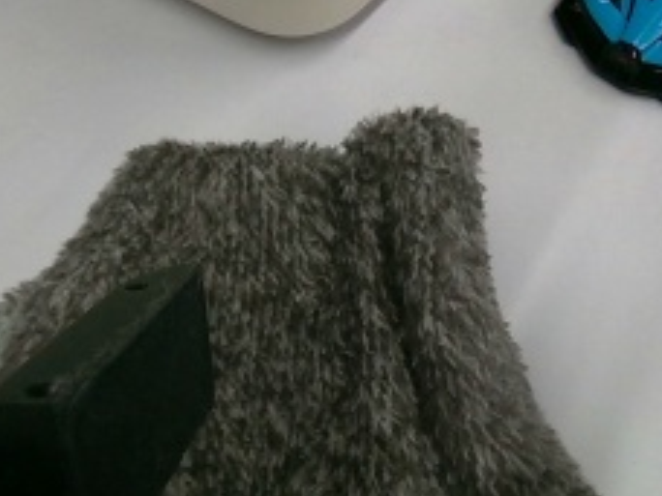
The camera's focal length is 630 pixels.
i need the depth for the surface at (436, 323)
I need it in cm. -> I'd say 13 cm.
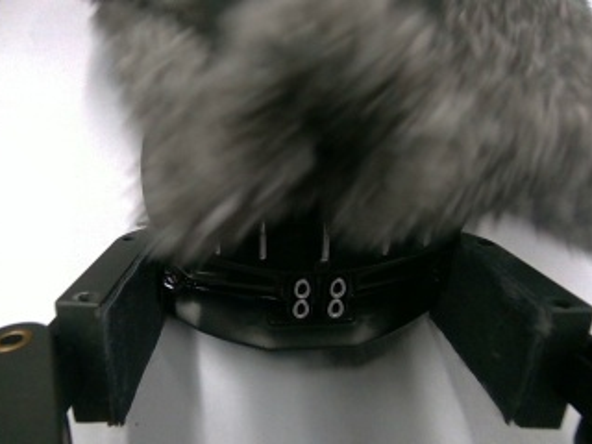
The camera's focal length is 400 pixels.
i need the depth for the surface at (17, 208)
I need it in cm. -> I'd say 11 cm.
